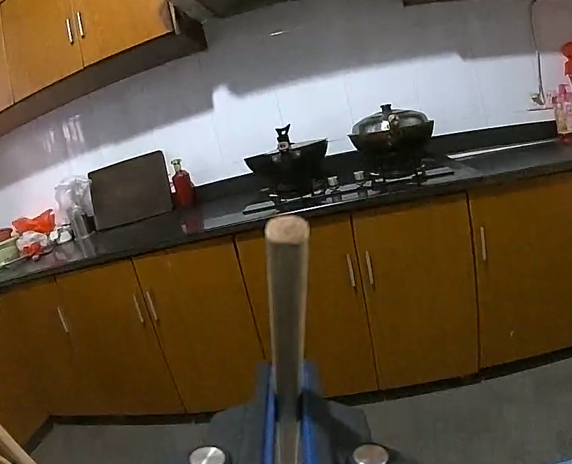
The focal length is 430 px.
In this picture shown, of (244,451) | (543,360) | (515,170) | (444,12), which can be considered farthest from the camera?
(444,12)

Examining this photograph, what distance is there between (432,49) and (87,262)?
65.34 inches

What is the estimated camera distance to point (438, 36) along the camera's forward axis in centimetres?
167.8

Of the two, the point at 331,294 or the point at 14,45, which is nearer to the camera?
the point at 331,294

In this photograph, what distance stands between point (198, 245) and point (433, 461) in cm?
102.8

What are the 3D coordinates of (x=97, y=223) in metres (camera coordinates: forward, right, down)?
(1.976, -0.925, -0.054)

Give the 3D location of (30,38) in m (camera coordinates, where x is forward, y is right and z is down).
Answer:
(1.507, -1.106, -0.872)

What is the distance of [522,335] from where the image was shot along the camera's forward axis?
135.8 cm

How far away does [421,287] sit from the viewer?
1361 millimetres

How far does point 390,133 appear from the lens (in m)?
1.455

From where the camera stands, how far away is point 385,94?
5.796 feet

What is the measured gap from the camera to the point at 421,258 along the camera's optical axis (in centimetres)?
133.6

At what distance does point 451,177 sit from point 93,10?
1498 millimetres

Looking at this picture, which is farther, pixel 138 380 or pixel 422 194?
pixel 138 380

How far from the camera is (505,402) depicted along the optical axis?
4.179ft

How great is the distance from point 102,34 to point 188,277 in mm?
1028

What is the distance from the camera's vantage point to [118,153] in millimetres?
1969

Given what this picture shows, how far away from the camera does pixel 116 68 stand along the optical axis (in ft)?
5.498

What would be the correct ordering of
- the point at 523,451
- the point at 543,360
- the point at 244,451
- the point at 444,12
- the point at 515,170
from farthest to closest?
1. the point at 444,12
2. the point at 543,360
3. the point at 515,170
4. the point at 523,451
5. the point at 244,451

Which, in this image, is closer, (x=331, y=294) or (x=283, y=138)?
(x=331, y=294)

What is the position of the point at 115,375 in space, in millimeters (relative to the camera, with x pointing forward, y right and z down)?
(1586, -698, 573)

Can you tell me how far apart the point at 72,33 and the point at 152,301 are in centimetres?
115.2

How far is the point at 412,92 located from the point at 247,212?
907 mm
